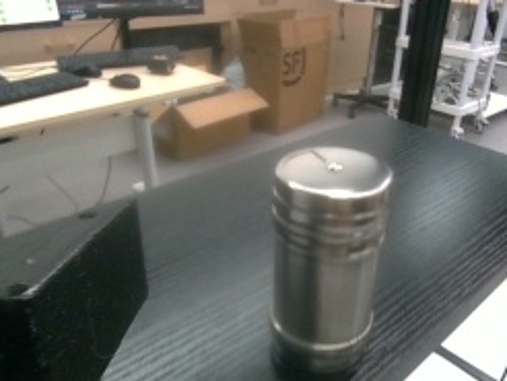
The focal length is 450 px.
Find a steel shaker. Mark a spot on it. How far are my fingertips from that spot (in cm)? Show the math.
Where the fingertips would meet: at (325, 236), depth ≈ 11.4 cm
Steel shaker: at (330, 258), depth ≈ 14.5 cm
Ahead = object depth − fingertip depth = 14.5 − 11.4 = 3.1 cm
Right of the fingertips ≈ 0.4 cm
Down from the fingertips ≈ 0.9 cm
Straight-line distance = √(ahead² + right² + down²) = √(3.1² + 0.4² + 0.9²) = 3.3 cm
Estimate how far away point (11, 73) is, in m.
1.41
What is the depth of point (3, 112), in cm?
113.0
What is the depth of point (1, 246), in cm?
23.9
